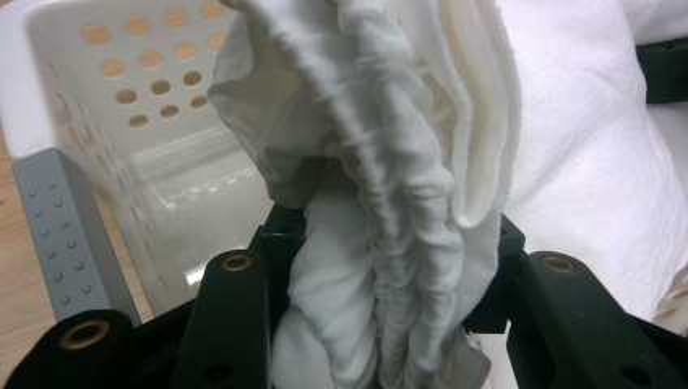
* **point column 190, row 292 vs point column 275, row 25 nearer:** Point column 275, row 25
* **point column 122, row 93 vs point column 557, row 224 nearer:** Point column 557, row 224
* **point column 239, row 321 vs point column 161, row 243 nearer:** Point column 239, row 321
